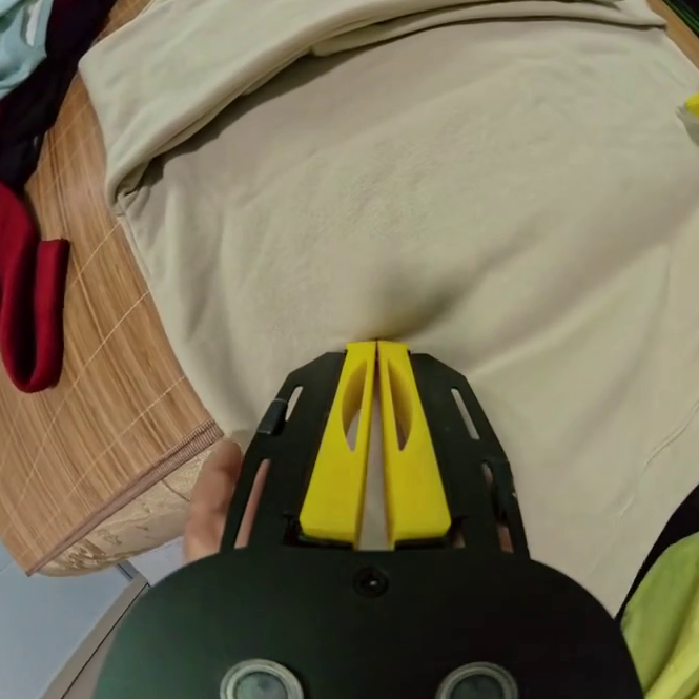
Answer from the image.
From the lens, the spot at pixel (279, 244) is about 15.8 cm away.
From the lens, the spot at pixel (341, 594) is about 4.3 cm away.
From the lens, the spot at pixel (591, 453) is about 15.4 cm away.
From the lens, the spot at pixel (147, 251) is about 16.7 cm away.
From the lens, the spot at pixel (457, 247) is about 14.6 cm away.
From the lens, the spot at pixel (600, 417) is about 15.0 cm away.
The spot at pixel (348, 330) has a depth from the camera of 15.9 cm.
In the real scene, the spot at pixel (457, 247) and the spot at pixel (591, 453) are separated by 16.7 cm, point to point.
